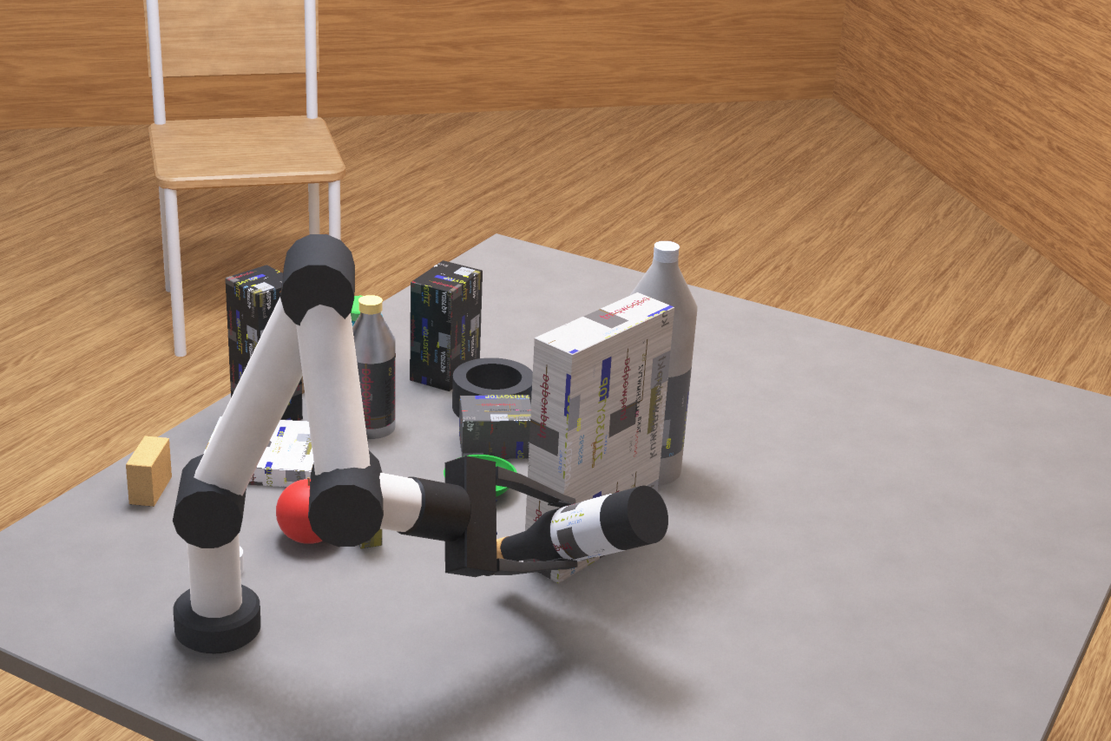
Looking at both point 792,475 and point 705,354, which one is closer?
point 792,475

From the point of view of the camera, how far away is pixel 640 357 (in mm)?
1798

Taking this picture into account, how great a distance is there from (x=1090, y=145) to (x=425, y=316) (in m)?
2.87

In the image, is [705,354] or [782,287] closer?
[705,354]

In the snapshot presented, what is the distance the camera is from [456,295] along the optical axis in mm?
2175

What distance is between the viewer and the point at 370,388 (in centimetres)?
206.9

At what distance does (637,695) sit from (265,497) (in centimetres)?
56.4

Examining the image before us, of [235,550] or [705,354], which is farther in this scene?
[705,354]

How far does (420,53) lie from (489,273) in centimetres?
308.8

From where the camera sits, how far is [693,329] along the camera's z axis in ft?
6.42

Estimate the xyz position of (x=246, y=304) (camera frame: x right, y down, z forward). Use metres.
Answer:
(-0.390, -0.083, 2.030)

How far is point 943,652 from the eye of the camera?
1752 millimetres

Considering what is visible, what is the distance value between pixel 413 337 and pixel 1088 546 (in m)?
0.92

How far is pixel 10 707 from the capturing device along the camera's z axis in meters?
2.72

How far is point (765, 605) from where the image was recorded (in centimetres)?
181.5

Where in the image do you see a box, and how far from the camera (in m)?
(444, 323), 2.187 m

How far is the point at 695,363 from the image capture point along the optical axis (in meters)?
2.35

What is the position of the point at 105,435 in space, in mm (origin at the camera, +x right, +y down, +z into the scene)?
(-994, 143, 3543)
